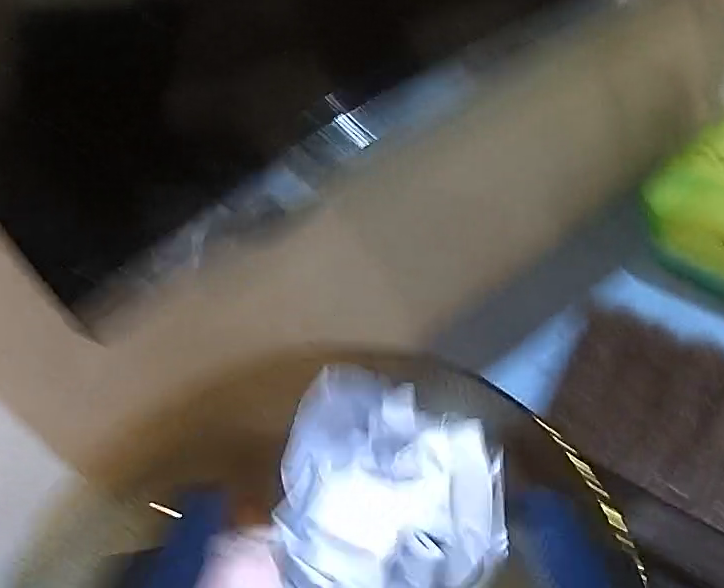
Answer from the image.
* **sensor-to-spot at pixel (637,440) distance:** 8.9 inches
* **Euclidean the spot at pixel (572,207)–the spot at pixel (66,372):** 12.1 inches
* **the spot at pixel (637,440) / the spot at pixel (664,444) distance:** 0.5 inches
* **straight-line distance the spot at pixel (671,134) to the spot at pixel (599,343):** 7.7 inches
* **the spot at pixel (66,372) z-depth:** 11.2 inches
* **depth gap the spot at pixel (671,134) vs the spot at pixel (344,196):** 2.7 inches
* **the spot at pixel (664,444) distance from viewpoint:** 8.6 inches
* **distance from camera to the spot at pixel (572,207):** 14.5 inches
